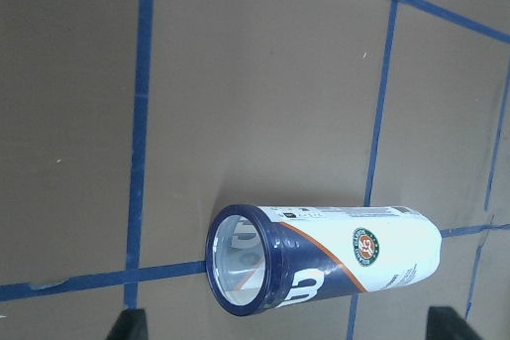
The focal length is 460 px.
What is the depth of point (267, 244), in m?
0.297
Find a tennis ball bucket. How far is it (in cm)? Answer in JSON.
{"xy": [271, 257], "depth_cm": 29.5}
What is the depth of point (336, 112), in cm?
40.9
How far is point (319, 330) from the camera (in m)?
0.450
